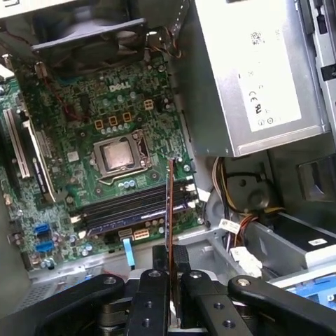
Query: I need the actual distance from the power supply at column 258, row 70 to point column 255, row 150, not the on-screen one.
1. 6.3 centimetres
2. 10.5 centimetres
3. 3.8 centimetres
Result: 1.
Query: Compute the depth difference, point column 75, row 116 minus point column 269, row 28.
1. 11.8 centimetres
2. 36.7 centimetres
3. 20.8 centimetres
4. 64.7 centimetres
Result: 1.
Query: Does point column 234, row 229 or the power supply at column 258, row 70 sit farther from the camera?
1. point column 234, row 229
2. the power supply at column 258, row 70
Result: 1.
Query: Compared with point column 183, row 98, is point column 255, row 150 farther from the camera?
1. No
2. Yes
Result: 1.
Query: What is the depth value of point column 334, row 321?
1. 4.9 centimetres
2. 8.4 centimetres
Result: 2.
